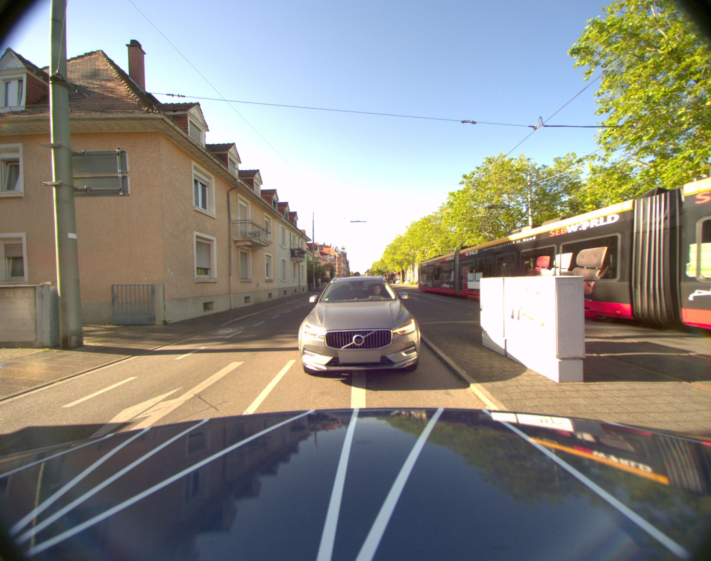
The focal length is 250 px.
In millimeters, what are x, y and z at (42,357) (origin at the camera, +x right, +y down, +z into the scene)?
(-7048, 1668, 5602)

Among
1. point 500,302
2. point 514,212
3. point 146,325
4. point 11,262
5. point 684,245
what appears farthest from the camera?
point 514,212

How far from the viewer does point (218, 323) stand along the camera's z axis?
10.3 meters

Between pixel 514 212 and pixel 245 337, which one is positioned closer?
pixel 245 337

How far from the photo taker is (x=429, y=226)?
41.7 metres

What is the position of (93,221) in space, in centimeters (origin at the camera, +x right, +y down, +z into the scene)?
(-968, -227, 918)

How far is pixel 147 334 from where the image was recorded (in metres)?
8.28

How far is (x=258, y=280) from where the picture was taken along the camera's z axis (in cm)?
1800

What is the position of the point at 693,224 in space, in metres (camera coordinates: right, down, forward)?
(6.89, -1.20, 5.10)

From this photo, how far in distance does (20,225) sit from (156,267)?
17.0 feet

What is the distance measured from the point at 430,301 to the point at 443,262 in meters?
4.35

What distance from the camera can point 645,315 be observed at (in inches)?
231

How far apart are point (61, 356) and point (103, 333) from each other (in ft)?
9.79

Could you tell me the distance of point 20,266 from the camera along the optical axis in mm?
9730

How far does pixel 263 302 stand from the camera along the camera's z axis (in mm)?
18697

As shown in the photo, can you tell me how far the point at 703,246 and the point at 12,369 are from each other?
14.0 m

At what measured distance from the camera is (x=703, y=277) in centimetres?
497

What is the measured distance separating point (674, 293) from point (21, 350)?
14727mm

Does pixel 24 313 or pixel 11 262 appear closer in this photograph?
pixel 24 313

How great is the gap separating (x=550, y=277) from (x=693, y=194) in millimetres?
3978

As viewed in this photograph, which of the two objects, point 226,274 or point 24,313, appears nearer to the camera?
point 24,313

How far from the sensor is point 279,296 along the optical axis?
2233 cm

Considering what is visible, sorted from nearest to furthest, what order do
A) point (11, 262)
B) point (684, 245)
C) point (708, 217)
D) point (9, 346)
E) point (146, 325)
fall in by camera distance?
point (708, 217) → point (684, 245) → point (9, 346) → point (146, 325) → point (11, 262)
